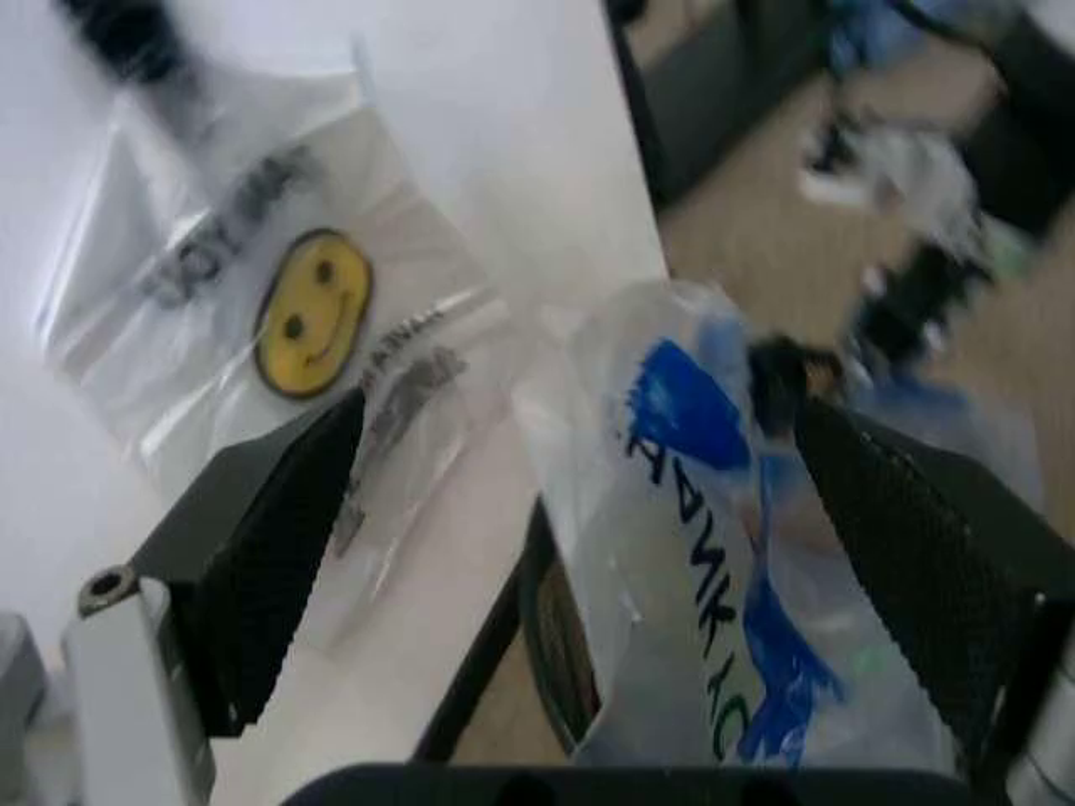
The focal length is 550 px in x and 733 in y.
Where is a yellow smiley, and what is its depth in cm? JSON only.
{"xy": [319, 294], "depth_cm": 45.5}
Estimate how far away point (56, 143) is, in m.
0.36
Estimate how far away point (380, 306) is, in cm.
50.1
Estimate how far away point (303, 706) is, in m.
0.52
